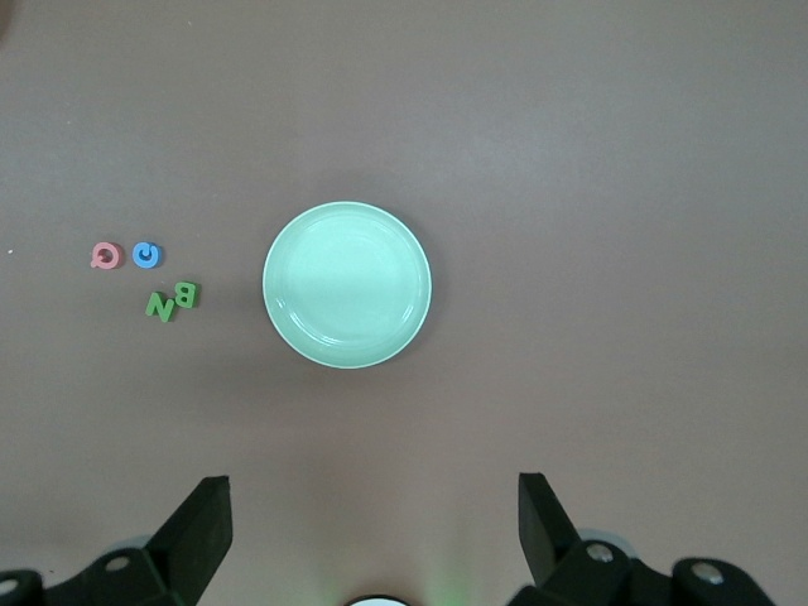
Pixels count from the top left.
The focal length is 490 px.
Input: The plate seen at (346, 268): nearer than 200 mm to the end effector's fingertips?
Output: No.
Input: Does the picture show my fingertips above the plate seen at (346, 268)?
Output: No.
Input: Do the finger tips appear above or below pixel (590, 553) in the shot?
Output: Above.
